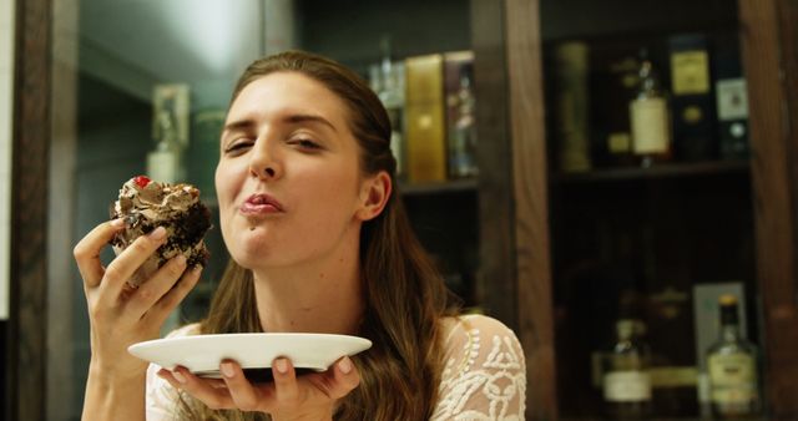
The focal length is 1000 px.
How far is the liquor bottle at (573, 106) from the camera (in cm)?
199.5
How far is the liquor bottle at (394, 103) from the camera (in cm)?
217.8
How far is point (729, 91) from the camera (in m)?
1.898
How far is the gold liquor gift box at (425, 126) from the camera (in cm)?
212.5
